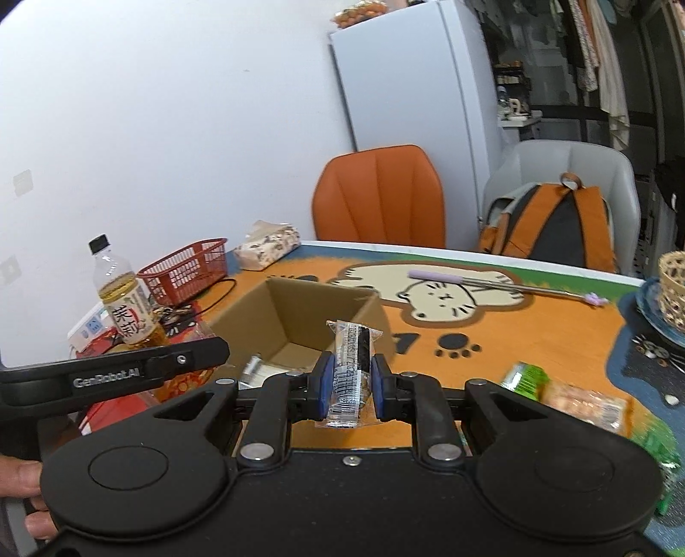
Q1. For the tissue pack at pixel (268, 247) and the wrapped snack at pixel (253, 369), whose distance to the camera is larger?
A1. tissue pack

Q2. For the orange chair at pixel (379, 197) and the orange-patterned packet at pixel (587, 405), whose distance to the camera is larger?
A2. orange chair

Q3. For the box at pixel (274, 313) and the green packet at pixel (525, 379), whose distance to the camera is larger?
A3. box

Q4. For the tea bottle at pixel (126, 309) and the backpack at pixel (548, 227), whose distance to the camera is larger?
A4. backpack

